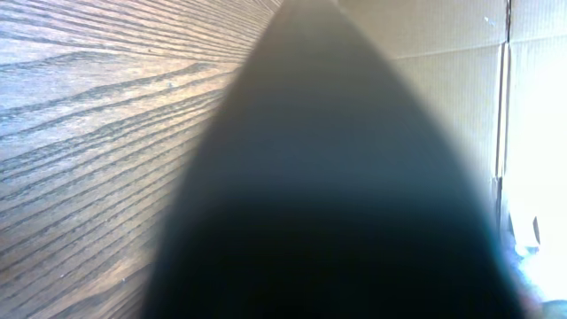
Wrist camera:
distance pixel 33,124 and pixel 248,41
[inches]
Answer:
9.5 in
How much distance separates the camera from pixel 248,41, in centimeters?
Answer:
32.6 cm
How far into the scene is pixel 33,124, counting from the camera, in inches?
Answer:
5.1 in
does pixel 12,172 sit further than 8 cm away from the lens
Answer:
yes
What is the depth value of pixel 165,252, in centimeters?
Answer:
20.2 cm
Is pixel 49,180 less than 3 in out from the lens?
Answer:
no
